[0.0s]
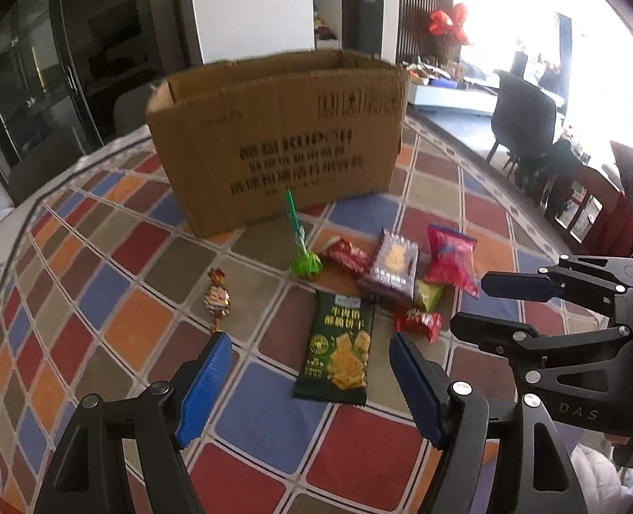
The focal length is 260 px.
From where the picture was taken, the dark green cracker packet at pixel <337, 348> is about 0.182 m away.
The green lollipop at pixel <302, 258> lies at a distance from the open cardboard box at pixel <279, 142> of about 0.101 m.
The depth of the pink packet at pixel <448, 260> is 0.209 m.
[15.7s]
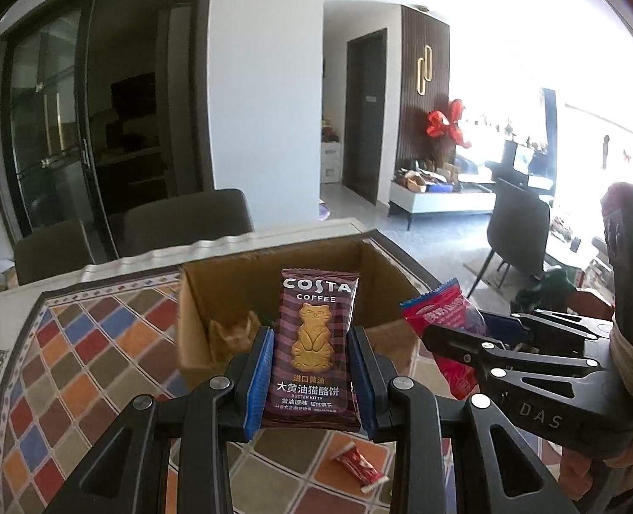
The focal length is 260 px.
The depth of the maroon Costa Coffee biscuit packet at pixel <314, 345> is 0.119 m.
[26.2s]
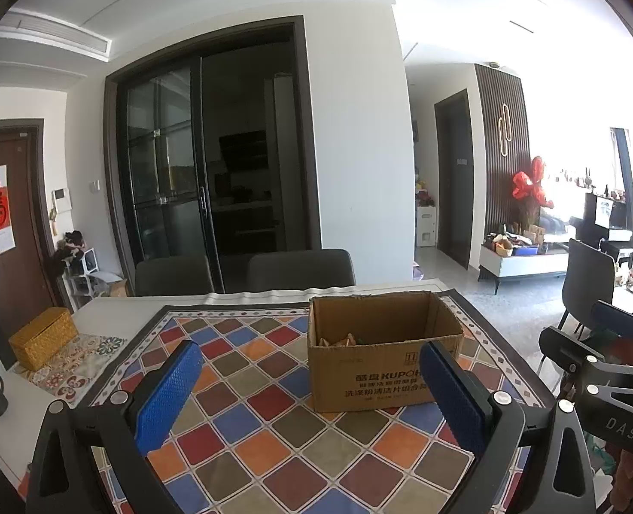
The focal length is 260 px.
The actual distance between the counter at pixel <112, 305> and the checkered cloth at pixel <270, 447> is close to 0.889 m.
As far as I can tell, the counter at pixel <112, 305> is 0.803 m from the camera.
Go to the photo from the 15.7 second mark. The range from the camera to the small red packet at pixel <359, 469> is 0.203 m.
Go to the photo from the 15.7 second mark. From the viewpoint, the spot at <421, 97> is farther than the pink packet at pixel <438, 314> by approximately 1.950 m.
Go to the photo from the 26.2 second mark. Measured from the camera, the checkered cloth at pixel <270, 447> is 0.318 m away.
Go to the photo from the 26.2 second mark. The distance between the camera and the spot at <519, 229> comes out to 2.133 m.
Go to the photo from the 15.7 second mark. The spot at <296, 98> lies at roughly 1.198 m from the camera.
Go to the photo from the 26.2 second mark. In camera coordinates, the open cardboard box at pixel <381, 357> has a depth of 0.334 m.
